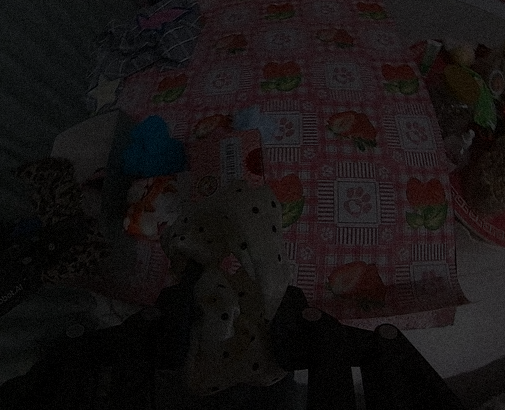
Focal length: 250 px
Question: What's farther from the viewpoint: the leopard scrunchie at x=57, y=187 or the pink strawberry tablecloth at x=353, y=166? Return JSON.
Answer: {"estimate": "pink strawberry tablecloth"}

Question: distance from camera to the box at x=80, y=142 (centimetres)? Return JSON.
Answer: {"estimate_cm": 46.9}

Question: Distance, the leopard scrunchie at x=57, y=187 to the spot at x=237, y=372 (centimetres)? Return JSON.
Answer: {"estimate_cm": 17.3}

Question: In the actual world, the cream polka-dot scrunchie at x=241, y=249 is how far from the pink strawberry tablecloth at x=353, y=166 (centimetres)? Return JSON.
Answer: {"estimate_cm": 33.2}

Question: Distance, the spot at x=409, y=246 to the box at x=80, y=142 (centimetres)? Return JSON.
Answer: {"estimate_cm": 67.2}

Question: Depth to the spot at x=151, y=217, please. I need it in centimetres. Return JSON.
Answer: {"estimate_cm": 34.5}

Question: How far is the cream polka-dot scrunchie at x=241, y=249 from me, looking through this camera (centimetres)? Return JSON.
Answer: {"estimate_cm": 9.7}

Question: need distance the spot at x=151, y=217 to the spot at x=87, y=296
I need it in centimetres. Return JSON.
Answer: {"estimate_cm": 97.7}

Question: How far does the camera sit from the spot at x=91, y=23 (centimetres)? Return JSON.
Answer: {"estimate_cm": 85.1}

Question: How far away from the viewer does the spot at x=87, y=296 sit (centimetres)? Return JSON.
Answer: {"estimate_cm": 96.2}

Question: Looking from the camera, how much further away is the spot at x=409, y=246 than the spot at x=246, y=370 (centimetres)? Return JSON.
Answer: {"estimate_cm": 24.4}

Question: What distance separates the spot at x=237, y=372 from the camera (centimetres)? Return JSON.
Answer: {"estimate_cm": 7.9}

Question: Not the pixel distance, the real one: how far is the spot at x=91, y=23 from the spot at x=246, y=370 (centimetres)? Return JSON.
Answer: {"estimate_cm": 148.9}

